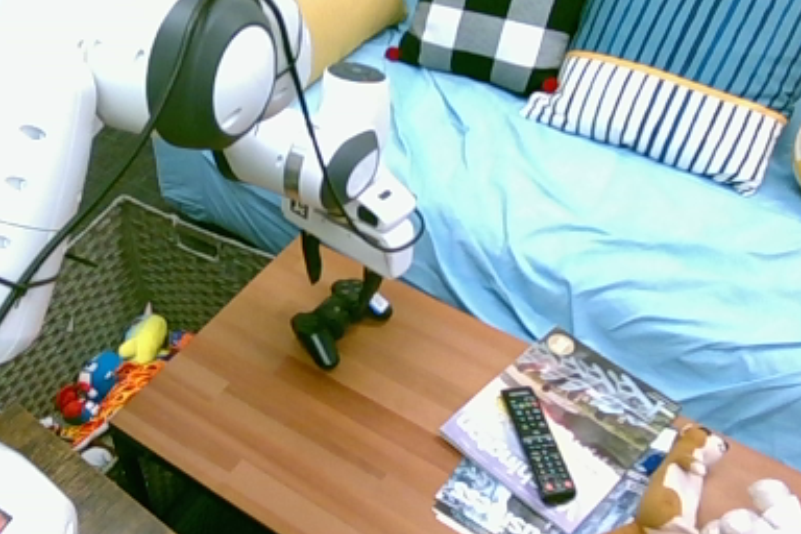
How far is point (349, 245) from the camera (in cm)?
105.9
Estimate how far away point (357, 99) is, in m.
0.90
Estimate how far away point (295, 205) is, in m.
1.10
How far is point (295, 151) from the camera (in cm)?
87.9
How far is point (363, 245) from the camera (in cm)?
103.8
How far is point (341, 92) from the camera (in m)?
0.90
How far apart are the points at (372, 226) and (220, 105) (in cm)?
51.5
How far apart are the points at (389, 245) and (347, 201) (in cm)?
11.7
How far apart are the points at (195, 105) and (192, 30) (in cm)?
4.3
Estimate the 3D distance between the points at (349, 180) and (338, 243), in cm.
19.9
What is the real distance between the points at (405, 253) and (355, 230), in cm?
7.2
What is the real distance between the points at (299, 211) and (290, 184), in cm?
20.7
